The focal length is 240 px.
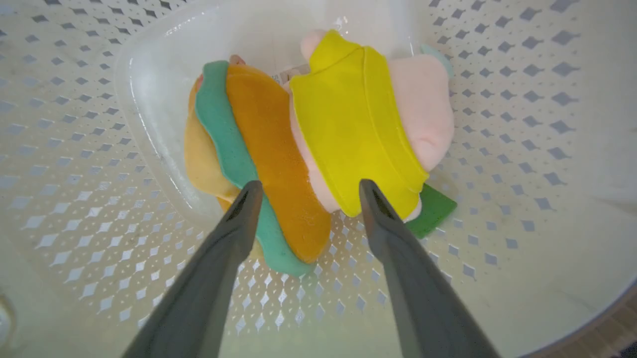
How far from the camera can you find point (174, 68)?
19.9 cm

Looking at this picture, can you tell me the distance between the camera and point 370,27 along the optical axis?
18.4 centimetres

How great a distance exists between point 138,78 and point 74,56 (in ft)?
0.14

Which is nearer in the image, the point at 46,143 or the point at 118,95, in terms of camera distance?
the point at 46,143

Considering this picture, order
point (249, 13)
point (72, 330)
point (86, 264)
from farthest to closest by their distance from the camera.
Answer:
point (249, 13) > point (86, 264) > point (72, 330)

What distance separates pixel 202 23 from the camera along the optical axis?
18.5 centimetres

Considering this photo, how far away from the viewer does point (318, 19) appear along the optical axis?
7.26 inches

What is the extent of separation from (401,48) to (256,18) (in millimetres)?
111

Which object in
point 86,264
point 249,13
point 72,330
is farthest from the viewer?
point 249,13

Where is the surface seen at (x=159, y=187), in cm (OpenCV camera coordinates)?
(-14.4, 0.1, 21.9)

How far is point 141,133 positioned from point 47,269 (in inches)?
4.96

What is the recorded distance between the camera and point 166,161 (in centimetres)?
22.5

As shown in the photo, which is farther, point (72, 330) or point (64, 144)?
point (64, 144)

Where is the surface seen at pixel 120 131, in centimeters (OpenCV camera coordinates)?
(-16.9, -4.7, 20.4)

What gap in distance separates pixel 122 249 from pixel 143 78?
14.1 centimetres

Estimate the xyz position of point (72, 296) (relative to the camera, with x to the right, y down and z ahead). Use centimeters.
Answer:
(-14.2, 6.4, 13.4)

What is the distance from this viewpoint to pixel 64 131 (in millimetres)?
168

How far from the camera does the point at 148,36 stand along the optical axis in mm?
190

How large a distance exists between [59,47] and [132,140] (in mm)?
78

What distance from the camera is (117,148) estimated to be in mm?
201

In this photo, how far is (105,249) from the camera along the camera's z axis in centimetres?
16.2

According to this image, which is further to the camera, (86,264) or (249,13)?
(249,13)

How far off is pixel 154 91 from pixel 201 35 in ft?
0.21
